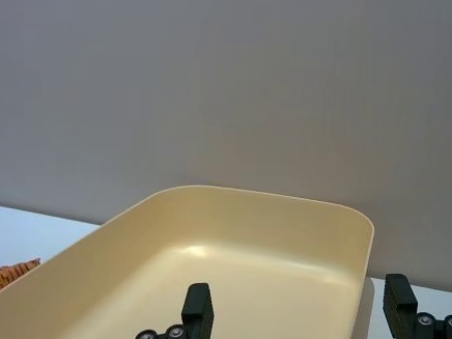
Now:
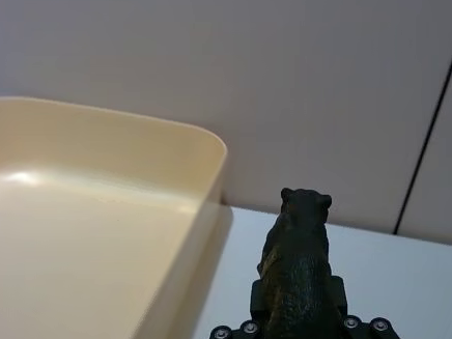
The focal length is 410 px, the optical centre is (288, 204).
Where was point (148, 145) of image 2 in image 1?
[299, 223]
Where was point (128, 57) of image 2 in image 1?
[288, 150]
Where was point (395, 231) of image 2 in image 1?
out of view
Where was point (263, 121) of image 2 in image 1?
[406, 200]
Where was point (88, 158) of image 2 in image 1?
[247, 234]
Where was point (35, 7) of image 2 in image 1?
[219, 116]
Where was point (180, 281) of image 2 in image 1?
out of view
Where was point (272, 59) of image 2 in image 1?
[416, 147]
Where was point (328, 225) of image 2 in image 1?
out of view
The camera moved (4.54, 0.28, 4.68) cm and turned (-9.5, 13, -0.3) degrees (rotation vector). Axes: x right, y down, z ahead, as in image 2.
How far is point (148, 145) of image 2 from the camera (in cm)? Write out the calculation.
Match in image 1: (299, 223)
Lens distortion: small
With the camera's turn undone = (299, 223) rotated by (9.5, -13, 0.3) degrees = (204, 154)
Disparity in x = 204 - 148 = 56 px
Pixels from centre = 204 - 288 = -84 px
Depth = (focal length * move right - pixels from centre * move ahead) / disparity = (410 * 4.54 - (-84) * 4.68) / 56 = (1861.4 - (-393.12)) / 56 = 2254.52 / 56 = 40.3 cm
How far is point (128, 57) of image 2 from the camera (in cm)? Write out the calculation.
Match in image 1: (288, 150)
Lens distortion: small
With the camera's turn undone = (288, 150) rotated by (9.5, -13, 0.3) degrees = (192, 76)
Disparity in x = 192 - 128 = 64 px
Pixels from centre = 192 - 288 = -96 px
Depth = (focal length * move right - pixels from centre * move ahead) / disparity = (410 * 4.54 - (-96) * 4.68) / 64 = (1861.4 - (-449.28)) / 64 = 2310.68 / 64 = 36.1 cm
